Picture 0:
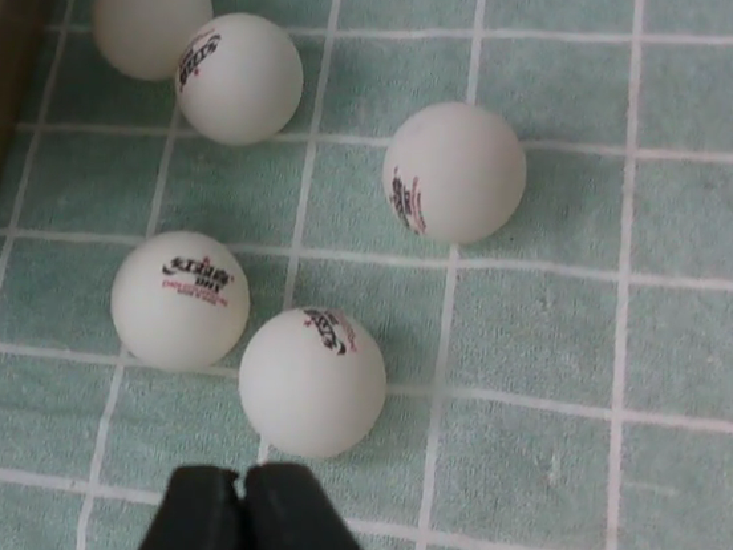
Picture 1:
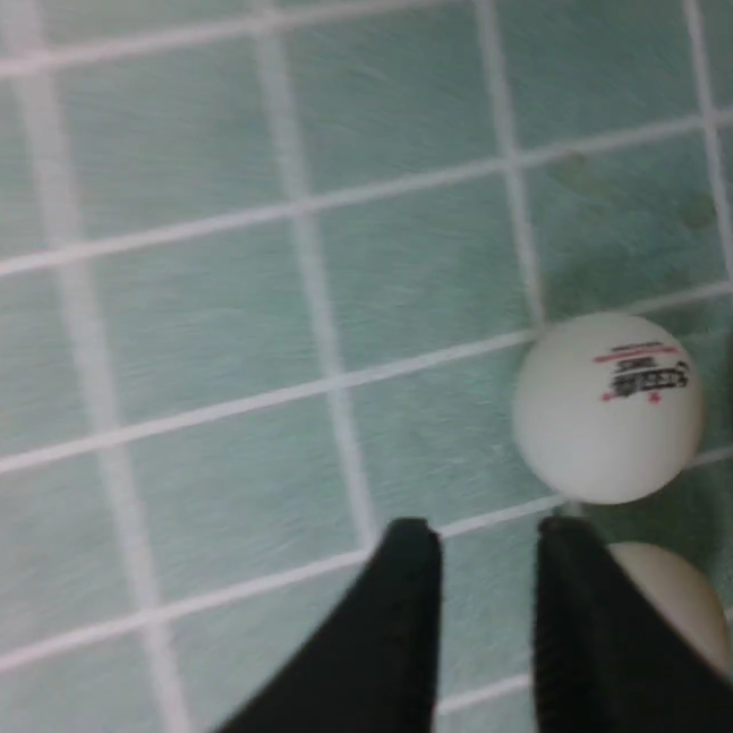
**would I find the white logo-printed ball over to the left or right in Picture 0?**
left

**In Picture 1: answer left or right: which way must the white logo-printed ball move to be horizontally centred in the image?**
left

